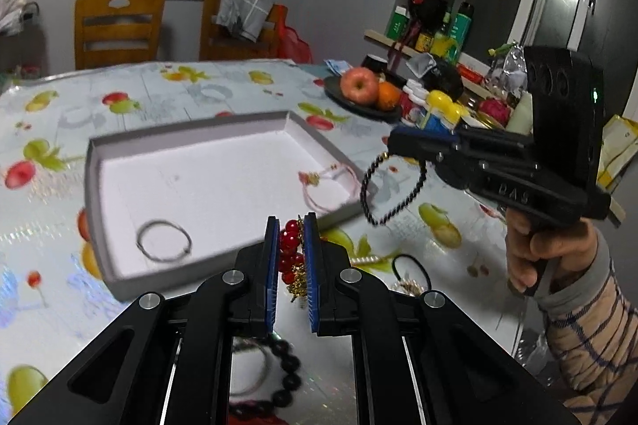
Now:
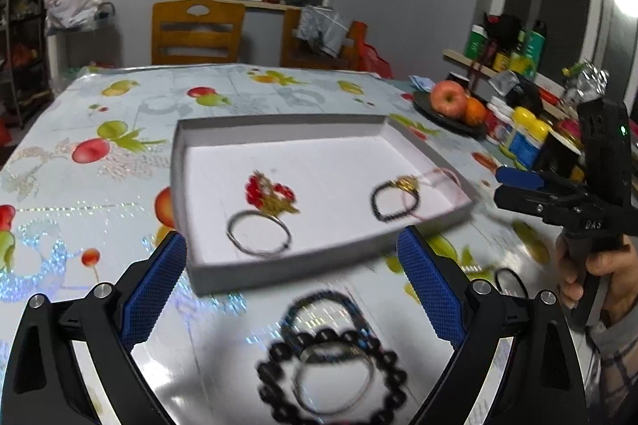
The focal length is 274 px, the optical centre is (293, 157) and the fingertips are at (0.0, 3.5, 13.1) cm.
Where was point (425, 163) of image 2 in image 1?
[325, 157]
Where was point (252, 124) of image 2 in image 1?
[158, 134]
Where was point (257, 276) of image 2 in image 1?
[161, 282]
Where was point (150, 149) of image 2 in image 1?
[70, 167]
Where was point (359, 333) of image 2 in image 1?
[252, 326]
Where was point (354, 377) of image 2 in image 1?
[252, 364]
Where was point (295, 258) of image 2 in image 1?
[194, 264]
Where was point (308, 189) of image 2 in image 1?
[209, 193]
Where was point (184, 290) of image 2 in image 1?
[109, 299]
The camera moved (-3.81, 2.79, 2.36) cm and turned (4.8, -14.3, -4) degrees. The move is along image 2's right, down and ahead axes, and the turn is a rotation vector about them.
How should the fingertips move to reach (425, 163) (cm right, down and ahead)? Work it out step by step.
Match in image 1: (325, 157)
Lens distortion: too large to triangulate
Estimated depth ≈ 32.8 cm
Right of the camera ≈ 17.2 cm
Down from the camera ≈ 0.7 cm
Offset = (right, down, depth) - fingertips = (17.2, 0.7, 32.8) - (0.0, 3.5, 13.1) = (17.2, -2.8, 19.7) cm
Between the fingers? no
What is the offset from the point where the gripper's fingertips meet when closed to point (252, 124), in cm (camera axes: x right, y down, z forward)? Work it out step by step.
Match in image 1: (158, 134)
Lens distortion: too large to triangulate
Estimated depth ≈ 31.7 cm
Right of the camera = (x - centre x) * depth / focal length = (252 - 293) * 31.7 / 274 = -4.7 cm
Down from the camera = (y - centre y) * depth / focal length = (124 - 157) * 31.7 / 274 = -3.8 cm
Offset = (right, down, depth) - fingertips = (-4.7, -3.8, 31.7) - (0.0, 3.5, 13.1) = (-4.7, -7.3, 18.6) cm
Between the fingers? no
